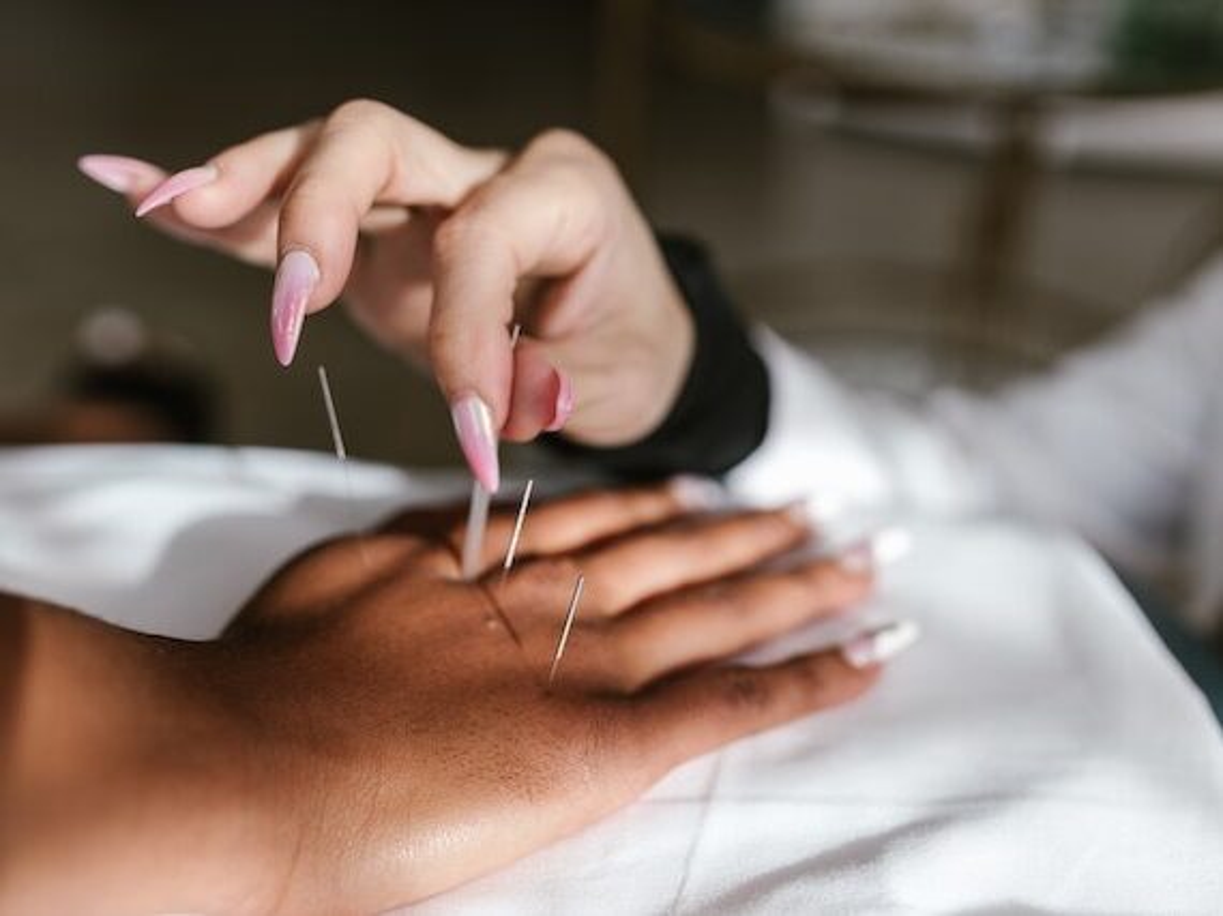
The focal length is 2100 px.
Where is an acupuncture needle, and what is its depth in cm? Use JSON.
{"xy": [479, 511], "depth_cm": 48.6}
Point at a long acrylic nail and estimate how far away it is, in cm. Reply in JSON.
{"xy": [292, 301], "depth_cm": 44.8}
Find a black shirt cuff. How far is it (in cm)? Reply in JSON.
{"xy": [704, 393], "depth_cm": 59.3}
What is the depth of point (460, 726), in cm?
44.9
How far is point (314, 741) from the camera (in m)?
0.431
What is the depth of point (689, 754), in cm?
47.4
